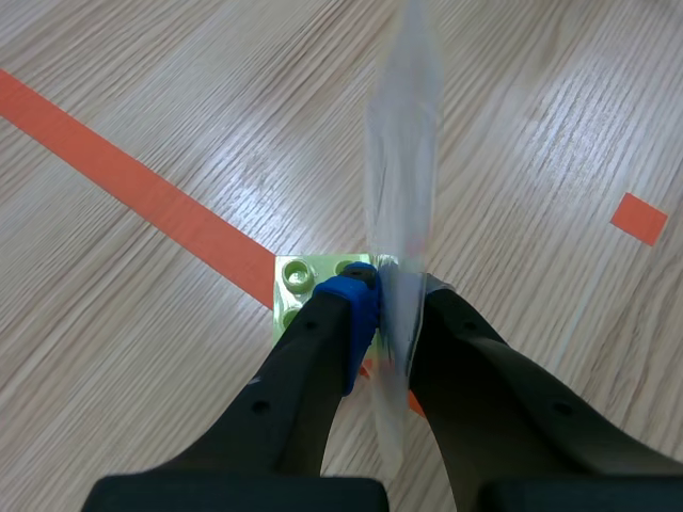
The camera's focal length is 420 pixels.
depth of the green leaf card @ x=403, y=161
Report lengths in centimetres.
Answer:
Estimated at 19.3 centimetres.
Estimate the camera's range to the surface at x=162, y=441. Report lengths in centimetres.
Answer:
Roughly 16.0 centimetres.
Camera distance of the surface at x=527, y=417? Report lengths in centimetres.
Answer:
Around 6.7 centimetres.
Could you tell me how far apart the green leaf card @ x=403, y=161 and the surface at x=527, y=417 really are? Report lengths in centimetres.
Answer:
~14.5 centimetres
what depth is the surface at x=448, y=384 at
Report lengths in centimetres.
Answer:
The surface at x=448, y=384 sits about 9.7 centimetres away.
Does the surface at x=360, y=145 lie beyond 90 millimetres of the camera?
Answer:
yes
